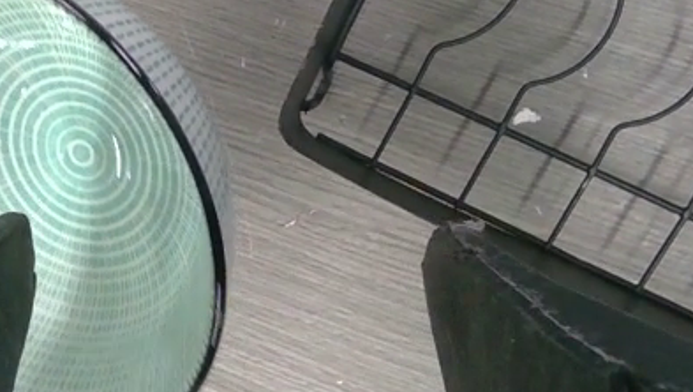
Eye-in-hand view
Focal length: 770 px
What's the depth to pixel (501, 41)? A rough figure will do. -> 30 centimetres
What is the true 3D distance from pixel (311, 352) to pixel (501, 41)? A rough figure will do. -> 15 centimetres
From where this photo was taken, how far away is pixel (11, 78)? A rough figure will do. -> 16 centimetres
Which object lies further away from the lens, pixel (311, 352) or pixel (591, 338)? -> pixel (311, 352)
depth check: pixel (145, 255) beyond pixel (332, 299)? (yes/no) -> no
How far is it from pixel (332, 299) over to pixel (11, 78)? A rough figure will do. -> 20 centimetres
